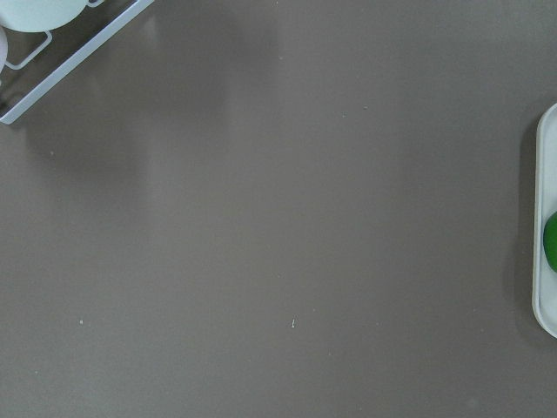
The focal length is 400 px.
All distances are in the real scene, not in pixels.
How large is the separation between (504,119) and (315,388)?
0.992 feet

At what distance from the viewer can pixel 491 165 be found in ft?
1.229

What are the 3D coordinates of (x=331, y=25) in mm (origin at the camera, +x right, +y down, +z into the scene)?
(48, -172, 374)

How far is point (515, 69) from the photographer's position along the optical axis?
378mm

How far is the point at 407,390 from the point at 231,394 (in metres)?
0.159

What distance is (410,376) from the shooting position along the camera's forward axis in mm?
367

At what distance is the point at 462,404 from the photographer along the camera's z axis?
1.205ft

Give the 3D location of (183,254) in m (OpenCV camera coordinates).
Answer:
(-0.086, 0.039, 0.364)

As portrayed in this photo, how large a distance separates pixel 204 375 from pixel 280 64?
0.949ft

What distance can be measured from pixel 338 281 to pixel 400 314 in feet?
0.212

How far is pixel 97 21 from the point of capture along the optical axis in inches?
14.44

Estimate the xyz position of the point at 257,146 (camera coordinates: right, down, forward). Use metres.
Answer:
(-0.020, -0.059, 0.369)

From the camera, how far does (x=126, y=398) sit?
14.11 inches

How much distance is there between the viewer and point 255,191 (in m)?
0.367

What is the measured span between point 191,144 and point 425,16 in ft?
0.814

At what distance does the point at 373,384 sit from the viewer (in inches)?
14.39

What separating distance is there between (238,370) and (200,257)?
0.107 metres

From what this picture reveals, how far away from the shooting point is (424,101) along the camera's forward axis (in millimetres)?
375
